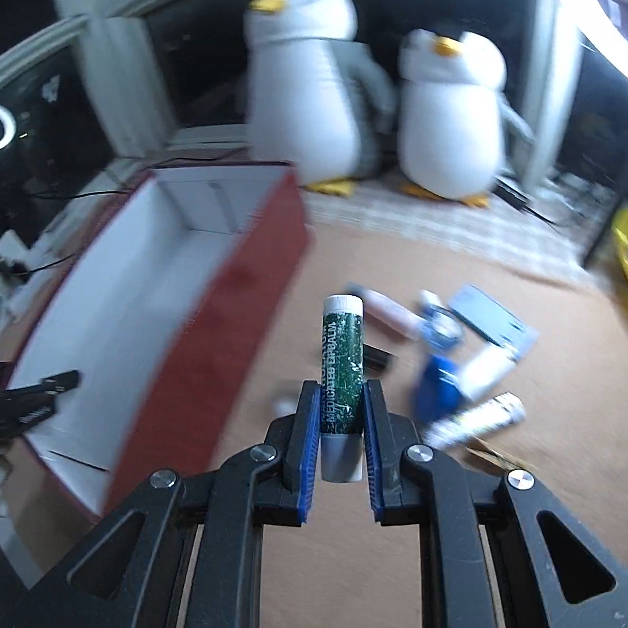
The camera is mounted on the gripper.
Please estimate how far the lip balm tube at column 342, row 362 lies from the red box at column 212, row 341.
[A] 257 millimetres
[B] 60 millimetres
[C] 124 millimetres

[C]

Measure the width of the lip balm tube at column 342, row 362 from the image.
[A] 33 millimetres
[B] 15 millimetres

[B]

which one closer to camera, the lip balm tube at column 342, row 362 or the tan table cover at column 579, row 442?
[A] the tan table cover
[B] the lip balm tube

[B]

